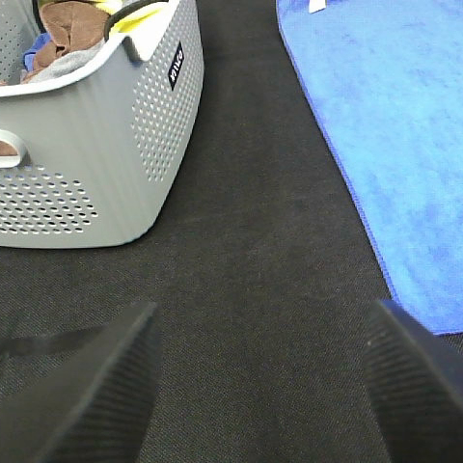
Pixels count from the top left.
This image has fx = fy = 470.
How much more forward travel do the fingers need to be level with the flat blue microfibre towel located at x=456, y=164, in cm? around 38.1 cm
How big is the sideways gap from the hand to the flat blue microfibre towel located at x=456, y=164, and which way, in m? 0.210 m right
